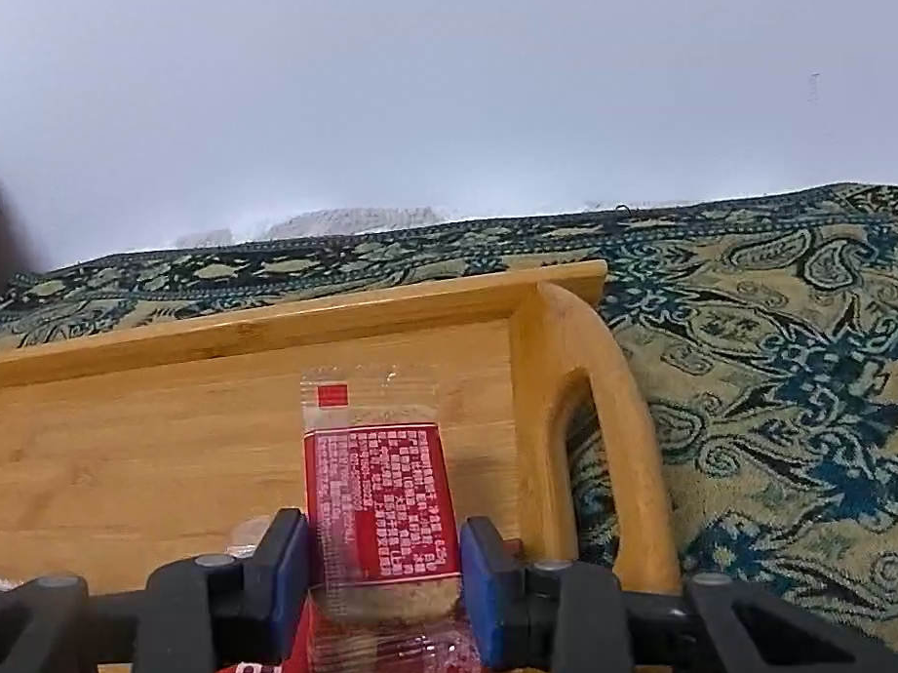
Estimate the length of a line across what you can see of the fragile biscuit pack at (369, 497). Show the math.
Actual span ≈ 3.0 cm
Opposite edges: (307, 504), (449, 490)
Span in pixels = √((449 − 307)² + (504 − 490)²) = 143 px
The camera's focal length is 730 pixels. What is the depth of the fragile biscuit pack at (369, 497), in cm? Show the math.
Distance from the camera = focal length × actual span / span in pixels = 730 × 3.0 / 143 = 15.3 cm
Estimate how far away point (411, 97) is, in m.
0.477
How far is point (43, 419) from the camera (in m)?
0.313
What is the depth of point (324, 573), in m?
0.138
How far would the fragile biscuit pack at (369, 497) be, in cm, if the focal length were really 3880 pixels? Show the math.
Distance from the camera = focal length × actual span / span in pixels = 3880 × 3.0 / 143 = 81.4 cm
